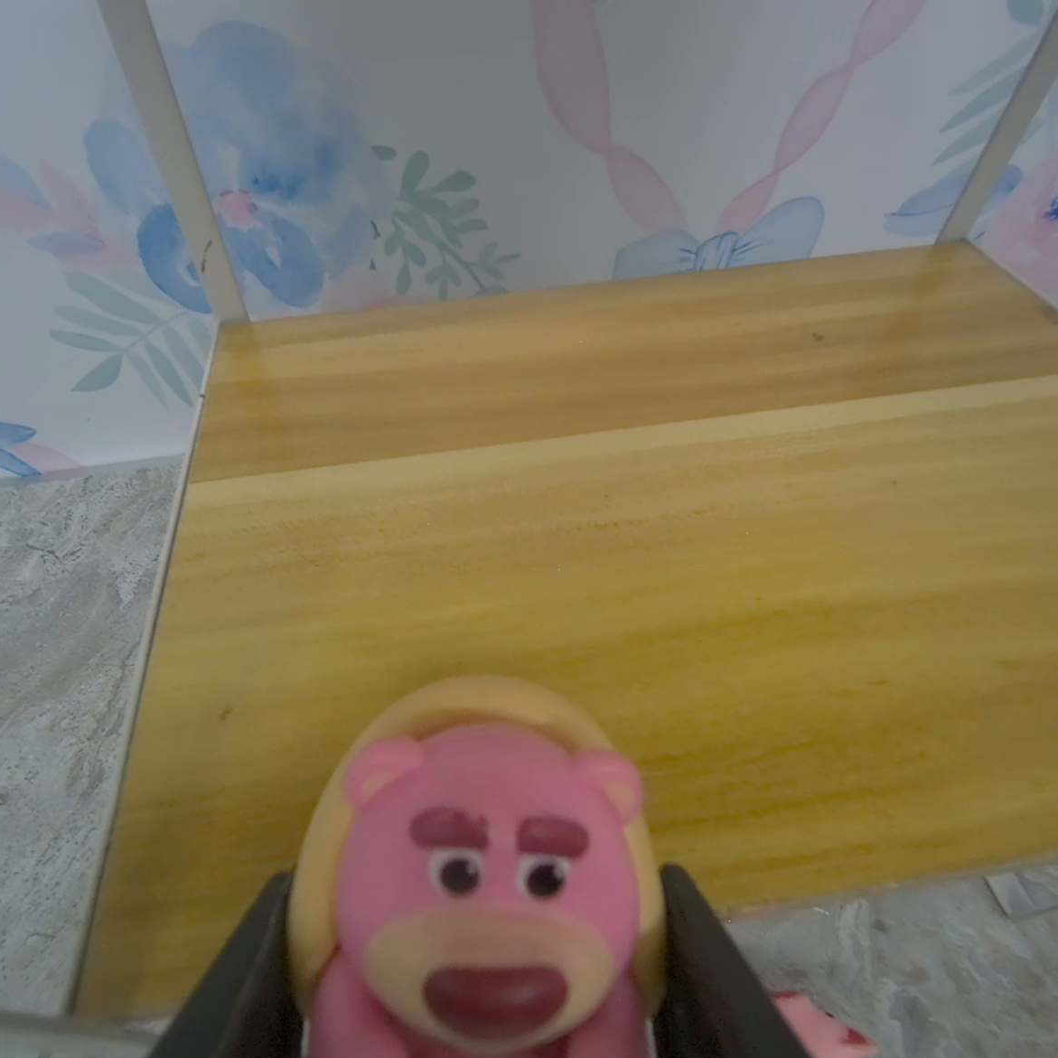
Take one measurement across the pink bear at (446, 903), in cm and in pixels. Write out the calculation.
Actual size ≈ 3.5 cm
Edges: (335, 903), (638, 903)
Size in the image = 638 - 335 = 303 px
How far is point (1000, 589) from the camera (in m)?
0.14
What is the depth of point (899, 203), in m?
0.41
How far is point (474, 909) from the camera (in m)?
0.07
